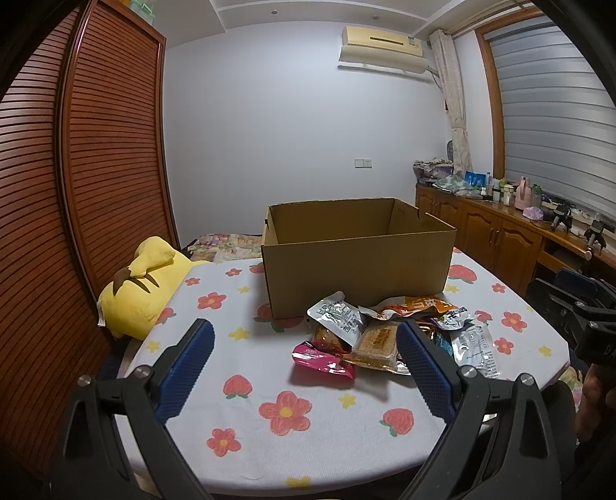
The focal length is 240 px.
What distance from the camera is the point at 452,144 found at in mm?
1712

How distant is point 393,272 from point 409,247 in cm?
4.5

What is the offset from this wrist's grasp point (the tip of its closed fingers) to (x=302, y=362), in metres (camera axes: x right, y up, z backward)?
(-0.005, -0.082, -0.109)

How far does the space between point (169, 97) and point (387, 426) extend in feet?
8.63

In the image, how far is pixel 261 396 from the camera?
22.5 centimetres

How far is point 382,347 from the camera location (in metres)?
0.24

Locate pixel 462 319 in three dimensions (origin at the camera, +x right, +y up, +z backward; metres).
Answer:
(0.221, -0.090, -0.273)

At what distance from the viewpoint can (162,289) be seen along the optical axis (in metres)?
0.61

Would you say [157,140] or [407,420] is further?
[157,140]

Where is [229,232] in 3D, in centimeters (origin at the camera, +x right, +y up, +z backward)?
(-75.9, 23.4, -225.1)

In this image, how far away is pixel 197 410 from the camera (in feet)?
0.65

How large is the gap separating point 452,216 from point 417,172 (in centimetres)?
68.7

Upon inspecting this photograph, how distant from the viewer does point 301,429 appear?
0.612 ft

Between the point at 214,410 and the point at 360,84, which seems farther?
the point at 360,84

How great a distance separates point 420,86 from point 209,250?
248.0 centimetres

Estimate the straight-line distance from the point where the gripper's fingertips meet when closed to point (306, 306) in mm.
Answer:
217

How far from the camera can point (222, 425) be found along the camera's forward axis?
7.34 inches

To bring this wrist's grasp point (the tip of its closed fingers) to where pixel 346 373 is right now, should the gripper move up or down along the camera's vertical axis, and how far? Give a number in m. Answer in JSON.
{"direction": "down", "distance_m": 0.094}

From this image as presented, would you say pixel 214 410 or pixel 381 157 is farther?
pixel 381 157

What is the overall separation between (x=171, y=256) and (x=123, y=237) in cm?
31.9

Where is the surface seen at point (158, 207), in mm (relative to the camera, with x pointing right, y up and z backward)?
(-781, 253, -1055)

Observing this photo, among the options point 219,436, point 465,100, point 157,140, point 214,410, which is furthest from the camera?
point 465,100

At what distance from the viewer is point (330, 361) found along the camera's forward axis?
0.797 ft

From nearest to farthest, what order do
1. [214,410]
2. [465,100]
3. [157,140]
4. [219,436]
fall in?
[219,436] → [214,410] → [157,140] → [465,100]

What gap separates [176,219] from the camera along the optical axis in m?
2.13

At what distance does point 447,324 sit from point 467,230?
1589 millimetres

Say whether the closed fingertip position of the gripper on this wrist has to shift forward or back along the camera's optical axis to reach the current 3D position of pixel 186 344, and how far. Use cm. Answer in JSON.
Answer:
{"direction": "back", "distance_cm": 4.9}
